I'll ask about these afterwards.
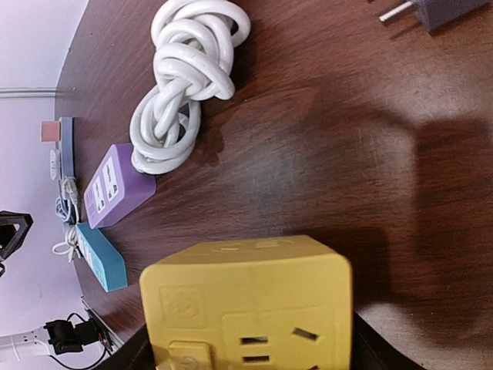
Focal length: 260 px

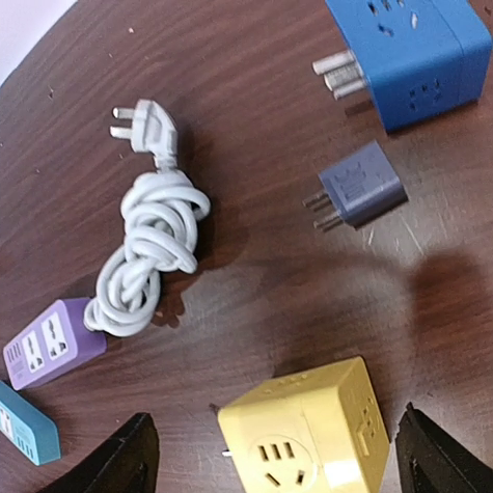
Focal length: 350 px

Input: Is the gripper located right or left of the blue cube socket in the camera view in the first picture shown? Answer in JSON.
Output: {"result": "right"}
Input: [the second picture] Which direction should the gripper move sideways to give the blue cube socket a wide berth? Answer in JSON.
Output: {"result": "left"}
